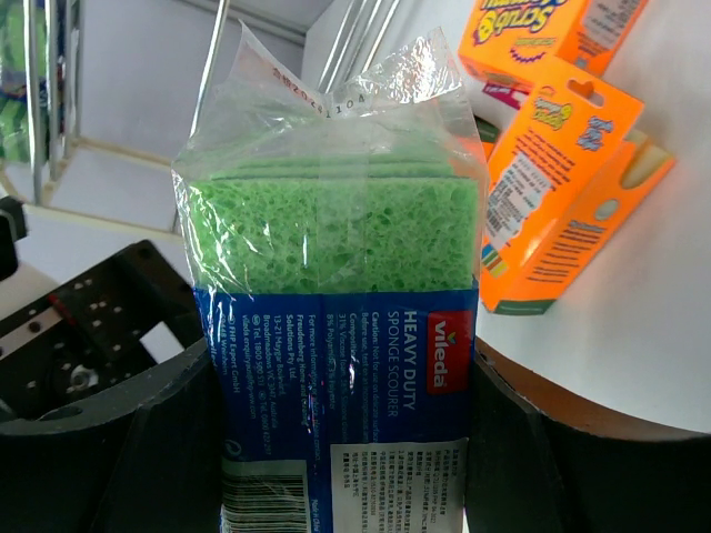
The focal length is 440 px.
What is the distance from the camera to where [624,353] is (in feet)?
0.757

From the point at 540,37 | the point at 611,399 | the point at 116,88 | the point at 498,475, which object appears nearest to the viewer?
the point at 498,475

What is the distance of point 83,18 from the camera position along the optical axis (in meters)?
0.561

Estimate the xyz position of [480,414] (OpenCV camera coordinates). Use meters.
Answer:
(0.028, 0.033, 0.098)

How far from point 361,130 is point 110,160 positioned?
0.751 metres

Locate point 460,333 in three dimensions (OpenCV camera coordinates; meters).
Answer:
(0.024, 0.014, 0.098)

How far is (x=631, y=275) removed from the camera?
233 millimetres

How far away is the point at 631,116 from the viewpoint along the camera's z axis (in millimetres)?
196

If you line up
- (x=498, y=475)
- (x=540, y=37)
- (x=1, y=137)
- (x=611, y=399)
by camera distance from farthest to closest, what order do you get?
(x=1, y=137)
(x=540, y=37)
(x=611, y=399)
(x=498, y=475)

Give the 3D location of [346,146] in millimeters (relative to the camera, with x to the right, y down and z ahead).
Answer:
(-2, -27, 93)

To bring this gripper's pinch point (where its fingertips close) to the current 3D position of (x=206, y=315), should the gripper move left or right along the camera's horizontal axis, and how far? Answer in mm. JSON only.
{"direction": "left", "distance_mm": 30}

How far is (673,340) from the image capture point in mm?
212

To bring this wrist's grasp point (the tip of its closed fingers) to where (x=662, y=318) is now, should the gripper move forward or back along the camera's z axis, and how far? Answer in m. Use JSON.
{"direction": "forward", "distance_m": 0.068}

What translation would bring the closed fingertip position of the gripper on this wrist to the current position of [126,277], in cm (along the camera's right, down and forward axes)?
(-13.3, -1.6, 10.9)

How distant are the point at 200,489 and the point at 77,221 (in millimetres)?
603

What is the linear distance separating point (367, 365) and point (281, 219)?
0.121 ft

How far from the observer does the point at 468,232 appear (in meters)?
0.092

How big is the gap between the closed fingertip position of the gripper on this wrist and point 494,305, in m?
0.139

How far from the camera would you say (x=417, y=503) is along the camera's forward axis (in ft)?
0.347

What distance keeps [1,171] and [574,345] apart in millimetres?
655

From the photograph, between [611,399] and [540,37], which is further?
[540,37]

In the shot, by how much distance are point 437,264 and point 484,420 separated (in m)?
0.036

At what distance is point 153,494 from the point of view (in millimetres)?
78

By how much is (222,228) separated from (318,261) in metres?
0.021

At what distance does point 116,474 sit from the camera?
6.6 centimetres

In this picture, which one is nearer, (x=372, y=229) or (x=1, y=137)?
(x=372, y=229)

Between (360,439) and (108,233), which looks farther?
(108,233)
